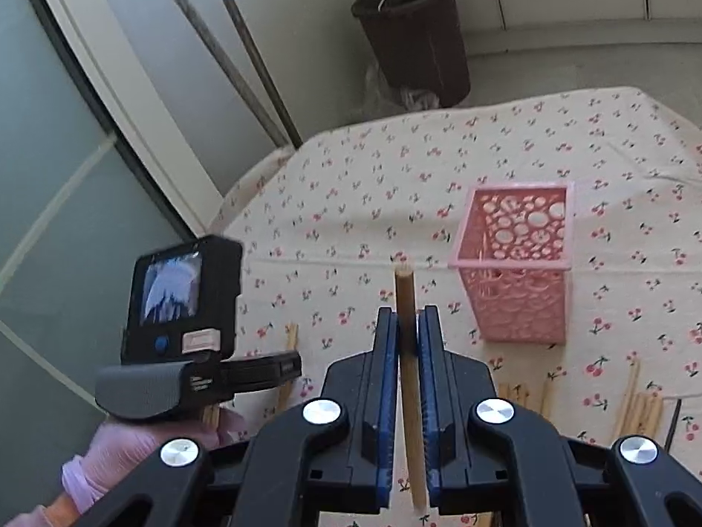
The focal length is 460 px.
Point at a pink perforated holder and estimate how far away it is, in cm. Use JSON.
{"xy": [504, 271], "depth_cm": 28.7}
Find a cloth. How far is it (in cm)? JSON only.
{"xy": [674, 288], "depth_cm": 32.9}
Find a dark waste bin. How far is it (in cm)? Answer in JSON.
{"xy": [409, 19], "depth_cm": 95.6}
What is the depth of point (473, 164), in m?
0.51
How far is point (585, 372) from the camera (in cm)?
30.8
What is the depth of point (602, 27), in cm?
111.3
